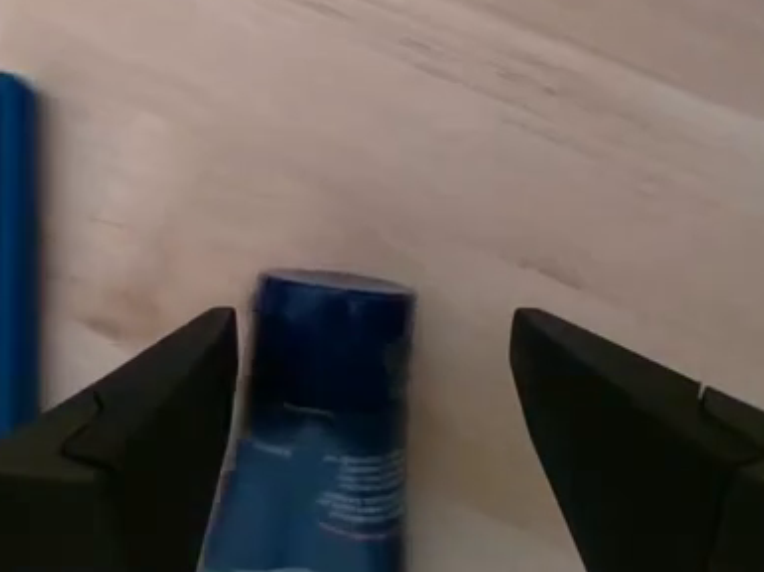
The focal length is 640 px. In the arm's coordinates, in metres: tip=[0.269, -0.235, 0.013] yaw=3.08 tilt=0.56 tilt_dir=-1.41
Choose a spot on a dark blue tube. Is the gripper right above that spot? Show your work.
Dark blue tube: pixel (8, 404)
Where the gripper would land: (379, 342)
Error right in the image ~ -0.073 m
Error up in the image ~ -0.012 m
Image right, in the arm's axes = (cos(yaw), sin(yaw)) = (cos(3.08), sin(3.08)) = (-0.998, 0.062)
Image up, in the arm's axes = (-sin(yaw), cos(yaw)) = (-0.062, -0.998)
Move = error right * image right + error up * image up = -0.073 * (-0.998, 0.062) + (-0.012) * (-0.062, -0.998) = (0.074, 0.007) m
New position = tip + move = (0.269, -0.235) + (0.074, 0.007) = (0.343, -0.228) m
Length of the move = sqrt(0.074**2 + 0.007**2) = 0.074 m
Lined up (within 0.02 m)? 0.074 >= 0.02, so no
